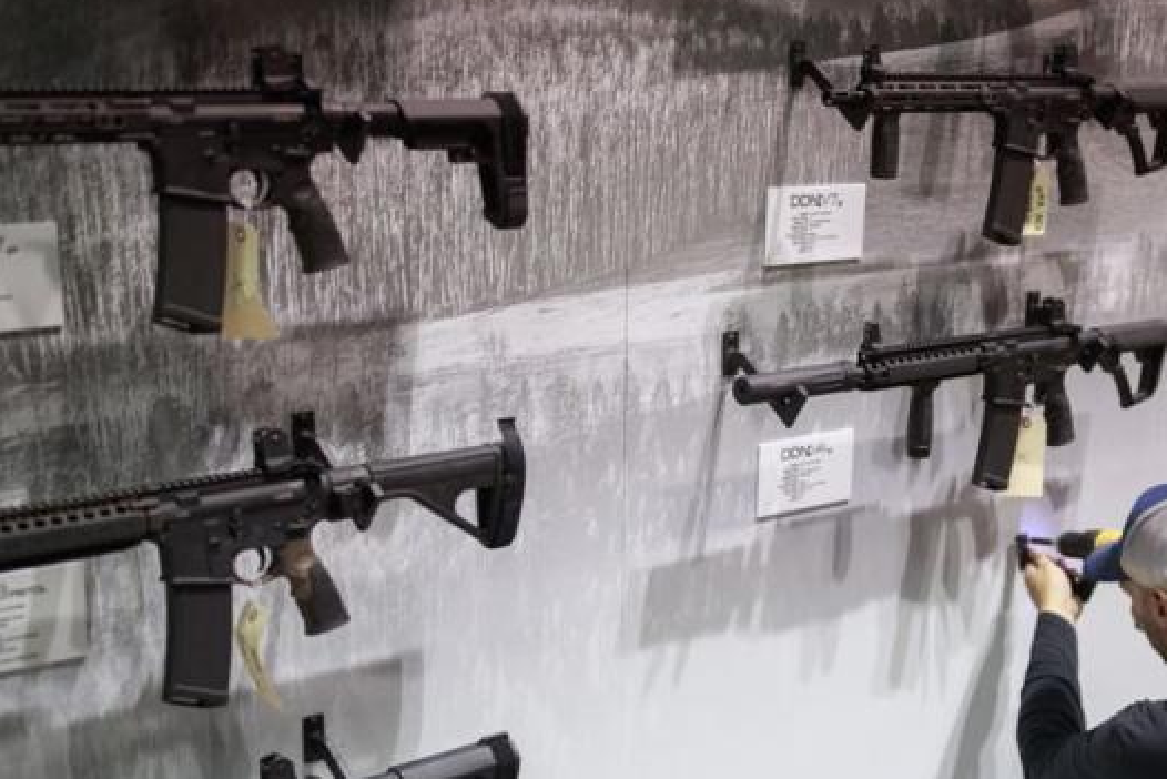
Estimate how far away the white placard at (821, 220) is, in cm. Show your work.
Endpoints: (764, 227), (865, 227)
Real size: about 15.9 cm
Size in the image = 865 - 764 = 101 px
Focal length: about 1940 px
Distance = focal length * real size / size in the image = 1940 * 15.9 / 101 = 305.4 cm
